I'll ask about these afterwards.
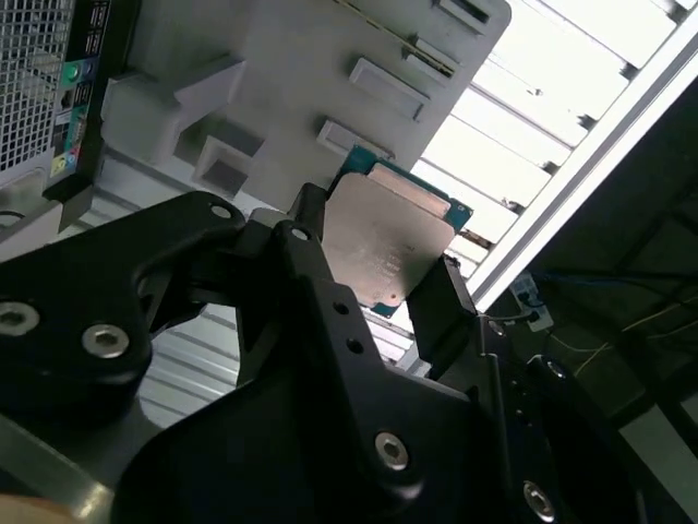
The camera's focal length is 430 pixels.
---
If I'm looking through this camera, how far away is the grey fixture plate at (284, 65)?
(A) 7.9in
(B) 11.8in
B
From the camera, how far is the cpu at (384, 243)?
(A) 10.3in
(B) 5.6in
B
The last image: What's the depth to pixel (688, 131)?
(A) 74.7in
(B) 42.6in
B
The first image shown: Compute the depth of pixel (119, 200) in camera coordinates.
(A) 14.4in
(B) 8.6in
A
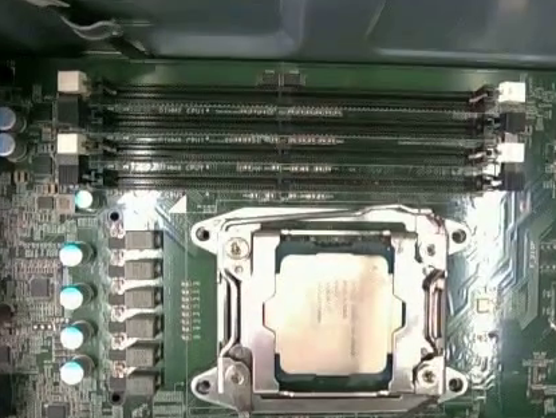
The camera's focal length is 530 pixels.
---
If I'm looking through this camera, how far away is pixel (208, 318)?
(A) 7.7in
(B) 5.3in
A
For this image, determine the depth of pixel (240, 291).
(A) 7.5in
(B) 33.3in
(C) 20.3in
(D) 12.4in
A
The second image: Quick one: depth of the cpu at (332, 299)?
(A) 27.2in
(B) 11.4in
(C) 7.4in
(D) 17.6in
C
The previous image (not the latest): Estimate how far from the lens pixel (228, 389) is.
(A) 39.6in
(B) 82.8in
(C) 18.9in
C
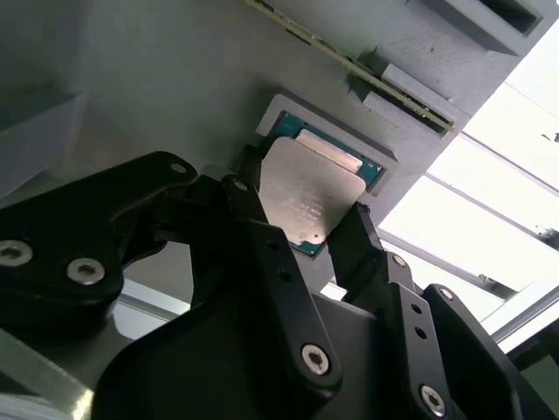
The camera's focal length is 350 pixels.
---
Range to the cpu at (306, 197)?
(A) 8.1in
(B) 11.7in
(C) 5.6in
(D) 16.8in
C
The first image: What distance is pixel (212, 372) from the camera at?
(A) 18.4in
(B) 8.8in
A
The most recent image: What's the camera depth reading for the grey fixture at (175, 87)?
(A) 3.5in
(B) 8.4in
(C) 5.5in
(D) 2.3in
C
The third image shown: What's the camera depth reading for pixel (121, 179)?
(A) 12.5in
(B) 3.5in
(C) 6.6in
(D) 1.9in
B
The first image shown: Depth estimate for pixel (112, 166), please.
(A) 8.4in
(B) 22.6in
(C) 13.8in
C
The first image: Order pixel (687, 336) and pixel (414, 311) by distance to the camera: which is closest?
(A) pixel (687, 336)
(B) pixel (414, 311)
B
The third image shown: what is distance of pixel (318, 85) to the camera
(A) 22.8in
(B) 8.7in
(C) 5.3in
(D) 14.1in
C
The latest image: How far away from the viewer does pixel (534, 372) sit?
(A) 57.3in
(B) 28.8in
A
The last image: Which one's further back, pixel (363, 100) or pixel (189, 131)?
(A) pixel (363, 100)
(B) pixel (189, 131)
B
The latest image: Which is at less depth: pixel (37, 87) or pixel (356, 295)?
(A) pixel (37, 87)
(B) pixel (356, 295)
B
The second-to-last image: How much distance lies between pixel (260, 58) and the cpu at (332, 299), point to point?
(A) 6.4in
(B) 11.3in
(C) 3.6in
C
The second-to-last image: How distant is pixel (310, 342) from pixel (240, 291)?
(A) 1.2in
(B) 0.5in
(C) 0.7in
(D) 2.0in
A
